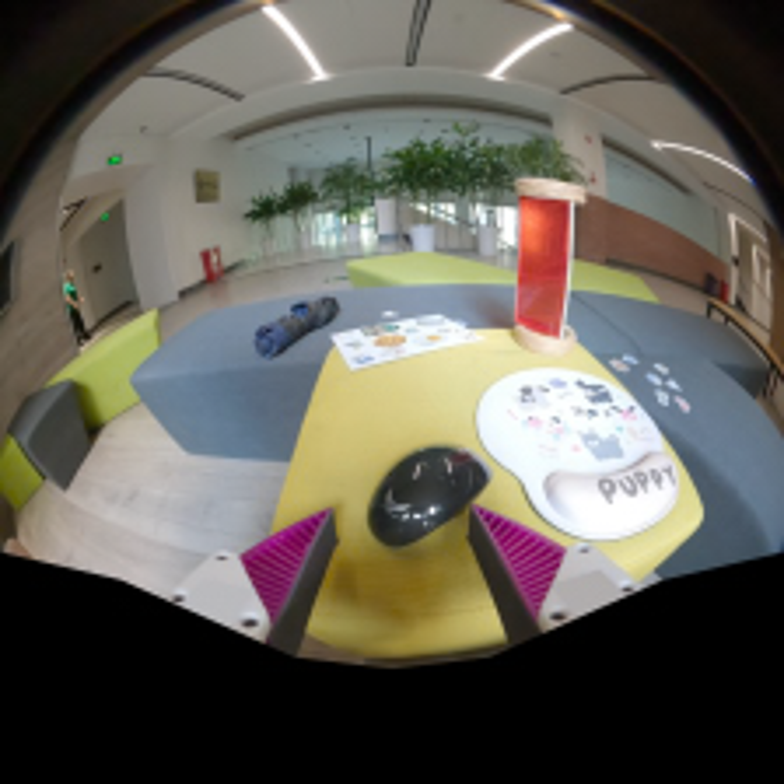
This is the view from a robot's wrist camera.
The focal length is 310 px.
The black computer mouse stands 30 mm high.
